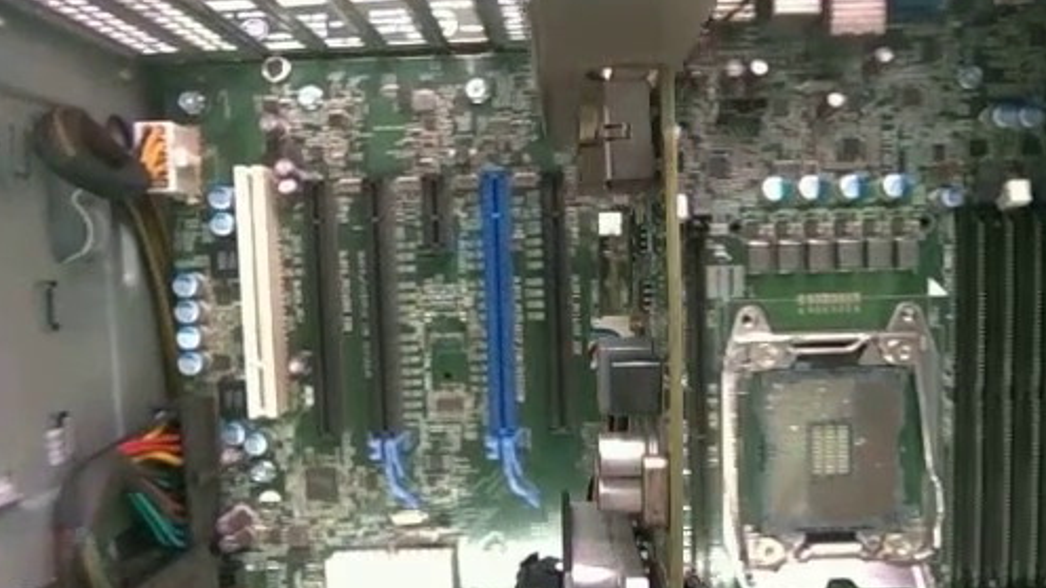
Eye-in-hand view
i wonder if the CPU socket is wider than 0.044 m
Answer yes or no.
Yes.
How far away from the viewer does the CPU socket sit, in m? Leave out the unit.
0.293
